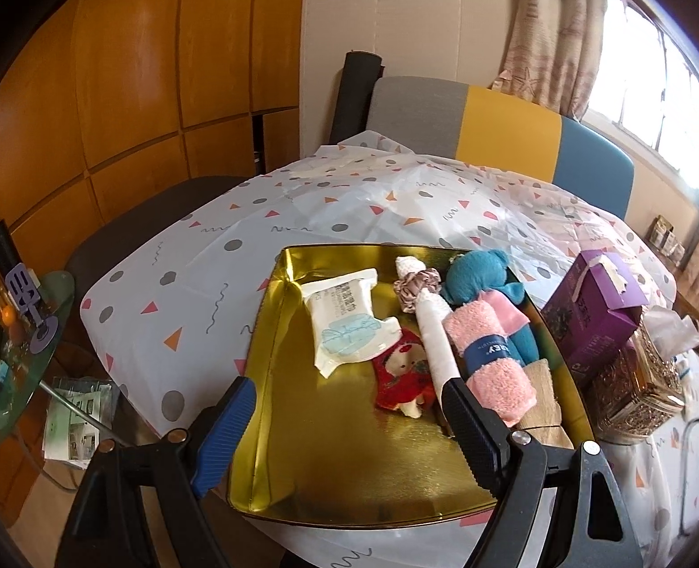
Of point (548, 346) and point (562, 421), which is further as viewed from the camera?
point (548, 346)

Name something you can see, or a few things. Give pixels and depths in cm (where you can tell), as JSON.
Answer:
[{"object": "gold tray", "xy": [279, 438], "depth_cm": 19.0}, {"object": "white rolled cloth", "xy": [432, 331], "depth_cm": 20.4}, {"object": "scrunchie", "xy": [415, 286], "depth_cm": 27.2}, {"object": "gold tissue box", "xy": [635, 389]}, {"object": "red plush pouch", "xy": [403, 375], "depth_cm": 20.6}, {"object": "glass side table", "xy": [33, 349]}]

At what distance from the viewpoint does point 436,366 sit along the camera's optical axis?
179mm

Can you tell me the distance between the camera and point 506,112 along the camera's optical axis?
735 mm

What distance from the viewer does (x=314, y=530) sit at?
0.443 ft

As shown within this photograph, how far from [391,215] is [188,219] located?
1.386 feet

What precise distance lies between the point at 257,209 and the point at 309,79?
45.66 inches

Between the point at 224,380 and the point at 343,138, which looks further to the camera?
the point at 343,138

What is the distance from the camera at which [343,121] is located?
1072mm

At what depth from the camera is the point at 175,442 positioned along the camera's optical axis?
0.201ft

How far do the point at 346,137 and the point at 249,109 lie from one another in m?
0.46

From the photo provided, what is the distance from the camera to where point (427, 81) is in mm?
831

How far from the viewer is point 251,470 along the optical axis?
16.0 cm

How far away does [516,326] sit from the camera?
24.3cm

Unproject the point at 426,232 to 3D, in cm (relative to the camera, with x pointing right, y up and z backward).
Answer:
(12.6, 8.6, -43.4)

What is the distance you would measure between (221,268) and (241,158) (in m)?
0.93

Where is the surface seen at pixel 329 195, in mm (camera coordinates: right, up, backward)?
(-39, 178, -530)

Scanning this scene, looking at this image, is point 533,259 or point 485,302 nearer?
point 485,302
